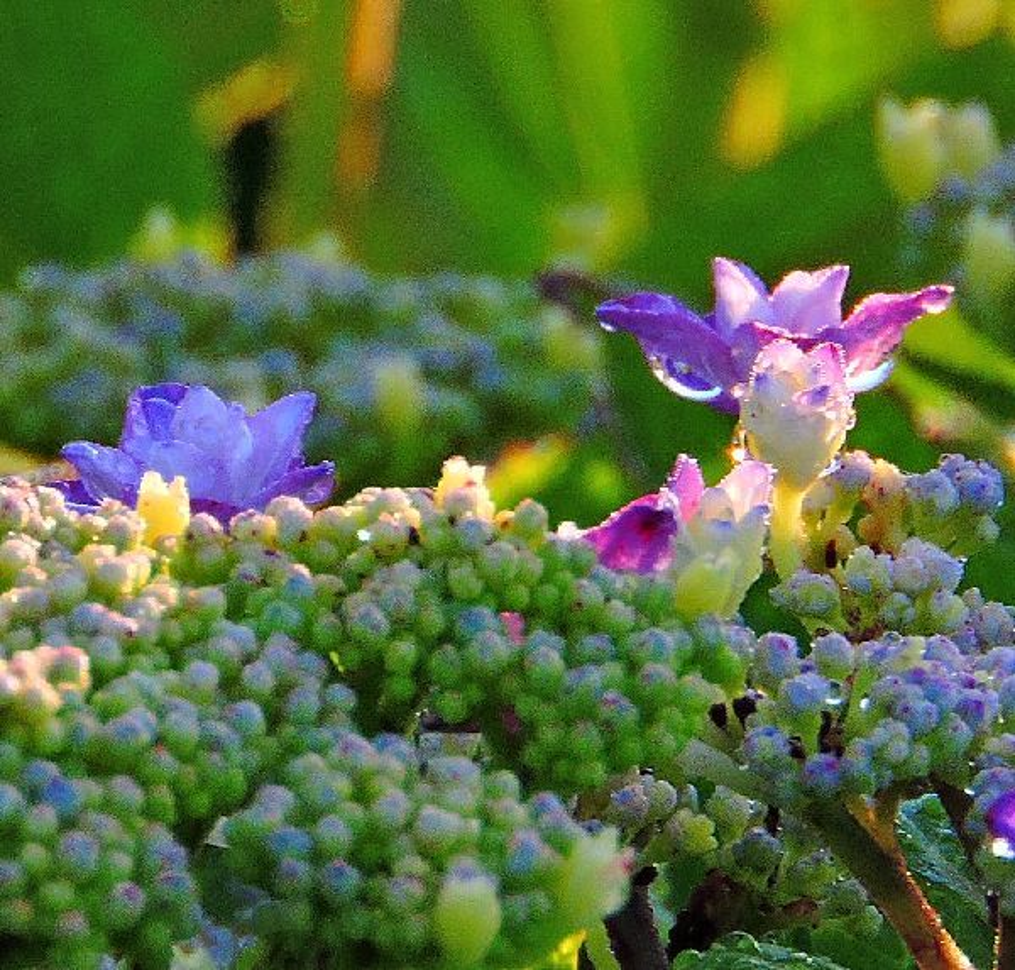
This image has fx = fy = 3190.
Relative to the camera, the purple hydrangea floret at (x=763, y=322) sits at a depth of 25.3 cm.
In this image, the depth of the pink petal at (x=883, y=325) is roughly 24.9 cm.
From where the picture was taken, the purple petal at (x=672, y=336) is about 25.4 cm away.
